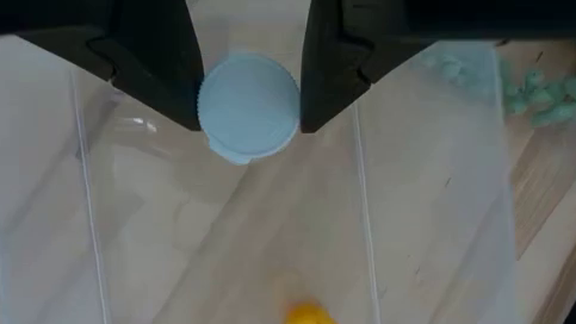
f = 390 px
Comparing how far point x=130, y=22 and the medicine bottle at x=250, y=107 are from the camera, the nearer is point x=130, y=22.
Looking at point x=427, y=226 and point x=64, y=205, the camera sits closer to point x=64, y=205.
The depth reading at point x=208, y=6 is 16.7 centimeters.
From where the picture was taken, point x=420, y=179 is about 18.1 centimeters away.
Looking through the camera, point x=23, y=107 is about 15.4 centimeters away.
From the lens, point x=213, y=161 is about 16.5 centimeters away.
